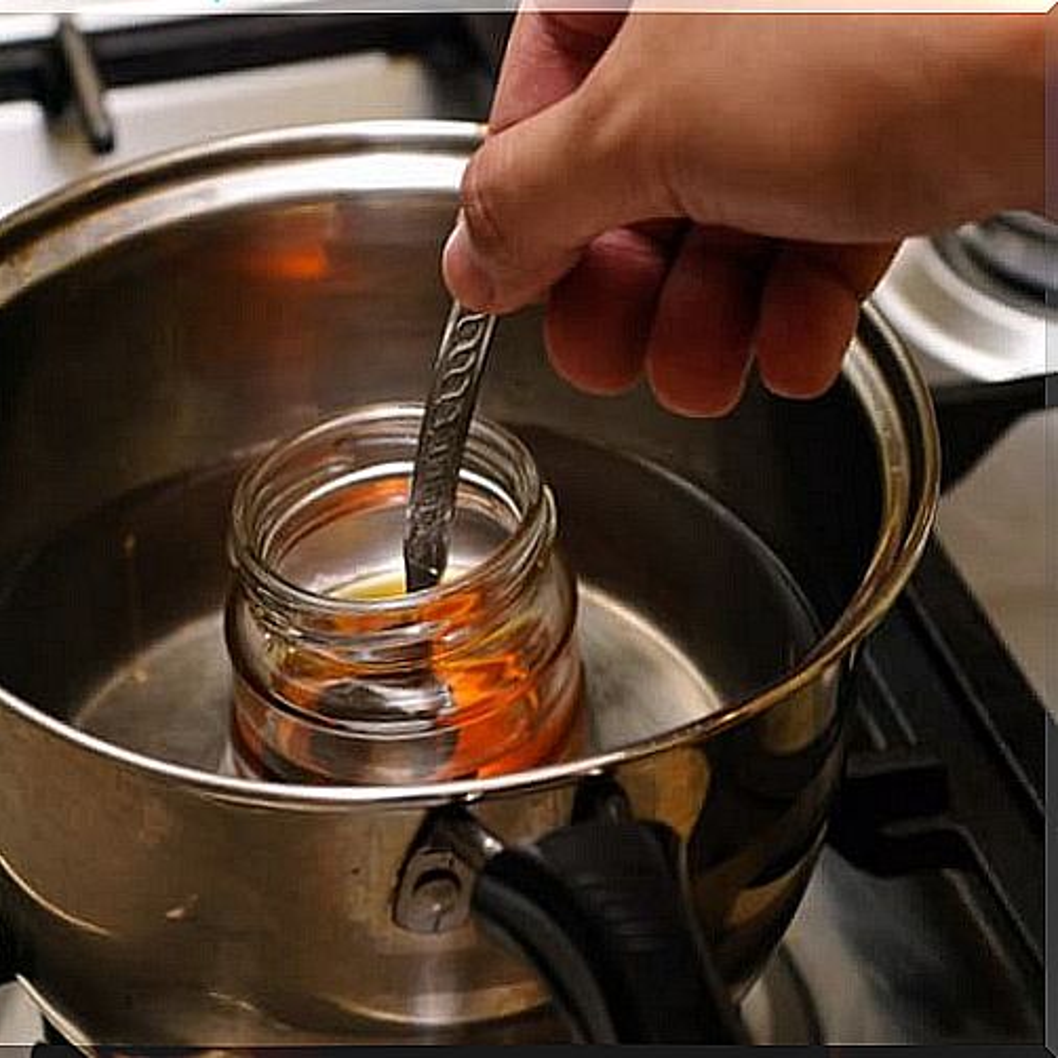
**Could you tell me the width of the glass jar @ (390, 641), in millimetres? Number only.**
63

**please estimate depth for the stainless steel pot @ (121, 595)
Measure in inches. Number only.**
26.4

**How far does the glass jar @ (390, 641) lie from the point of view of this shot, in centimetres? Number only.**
57.5

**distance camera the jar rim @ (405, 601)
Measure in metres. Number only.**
0.572

